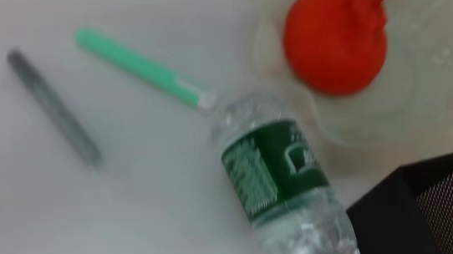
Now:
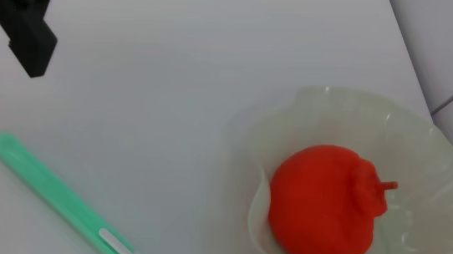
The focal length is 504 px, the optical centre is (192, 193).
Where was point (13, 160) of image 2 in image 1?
[95, 44]
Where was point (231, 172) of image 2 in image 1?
[273, 11]
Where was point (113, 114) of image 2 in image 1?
out of view
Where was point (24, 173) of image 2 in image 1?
[106, 51]
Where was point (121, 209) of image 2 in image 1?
[187, 62]
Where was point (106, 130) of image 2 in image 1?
[159, 5]
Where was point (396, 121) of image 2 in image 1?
out of view
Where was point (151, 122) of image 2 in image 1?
out of view
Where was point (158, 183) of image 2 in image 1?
[212, 35]
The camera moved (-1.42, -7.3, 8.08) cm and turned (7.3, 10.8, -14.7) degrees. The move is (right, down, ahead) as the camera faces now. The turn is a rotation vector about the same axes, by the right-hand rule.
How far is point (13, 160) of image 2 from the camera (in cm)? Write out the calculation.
In image 1: (95, 44)
Lens distortion: small
Corrected for the turn = (95, 44) rotated by (-7.3, -10.8, 14.7) degrees = (32, 74)
Parallax in y = 74 - 160 = -86 px
Pixels from centre = 74 - 193 = -119 px
Depth = (focal length × move down - pixels from centre × move ahead) / parallax = (504 × (-7.3) - (-119) × 8.08) / (-86) = (-3679.2 - (-961.52)) / (-86) = -2717.68 / (-86) = 31.6 cm
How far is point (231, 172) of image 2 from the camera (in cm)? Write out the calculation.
In image 1: (273, 11)
Lens distortion: small
Corrected for the turn = (273, 11) rotated by (-7.3, -10.8, 14.7) degrees = (210, 96)
Parallax in y = 96 - 172 = -76 px
Pixels from centre = 96 - 193 = -97 px
Depth = (focal length × move down - pixels from centre × move ahead) / parallax = (504 × (-7.3) - (-97) × 8.08) / (-76) = (-3679.2 - (-783.76)) / (-76) = -2895.44 / (-76) = 38.1 cm
